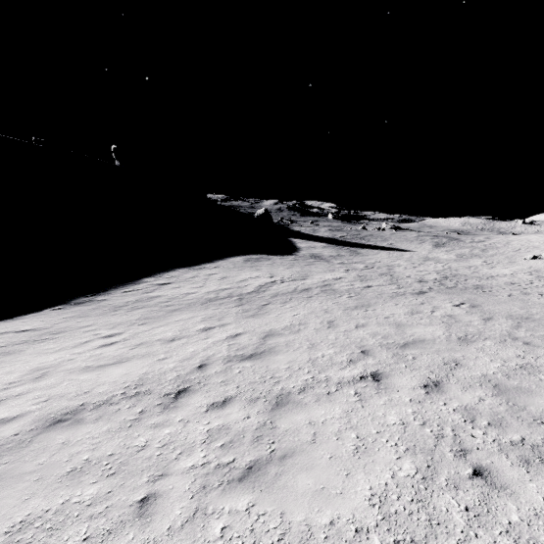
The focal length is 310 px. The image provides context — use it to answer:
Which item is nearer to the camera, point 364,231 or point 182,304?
point 182,304

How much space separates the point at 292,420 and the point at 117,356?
19.9ft

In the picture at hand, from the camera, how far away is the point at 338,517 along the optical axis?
3610 mm

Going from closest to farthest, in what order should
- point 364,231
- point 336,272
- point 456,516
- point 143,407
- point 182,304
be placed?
point 456,516 → point 143,407 → point 182,304 → point 336,272 → point 364,231

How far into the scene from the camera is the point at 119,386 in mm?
7207

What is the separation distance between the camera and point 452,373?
6.90m

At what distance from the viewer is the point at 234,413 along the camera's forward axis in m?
5.88

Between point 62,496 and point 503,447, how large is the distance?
5978mm

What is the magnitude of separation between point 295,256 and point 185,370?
27.7m

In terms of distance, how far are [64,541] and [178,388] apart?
3.53 metres

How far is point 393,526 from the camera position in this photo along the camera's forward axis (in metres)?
3.47

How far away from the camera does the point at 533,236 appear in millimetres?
46380

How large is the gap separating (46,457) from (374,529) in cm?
488

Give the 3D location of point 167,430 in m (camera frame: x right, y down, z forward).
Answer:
(-1.83, 2.75, 5.48)

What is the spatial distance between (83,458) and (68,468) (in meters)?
0.24

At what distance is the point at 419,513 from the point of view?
3616 millimetres

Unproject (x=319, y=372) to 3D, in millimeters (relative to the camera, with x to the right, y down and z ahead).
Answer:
(1043, 2271, 7243)

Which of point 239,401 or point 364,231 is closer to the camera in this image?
point 239,401

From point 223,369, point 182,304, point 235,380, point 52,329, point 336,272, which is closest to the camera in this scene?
point 235,380

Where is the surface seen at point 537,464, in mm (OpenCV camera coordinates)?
(3376, 2445, 4284)

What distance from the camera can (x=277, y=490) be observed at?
159 inches

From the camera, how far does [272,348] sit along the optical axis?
29.3 feet

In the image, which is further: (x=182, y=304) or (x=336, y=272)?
(x=336, y=272)
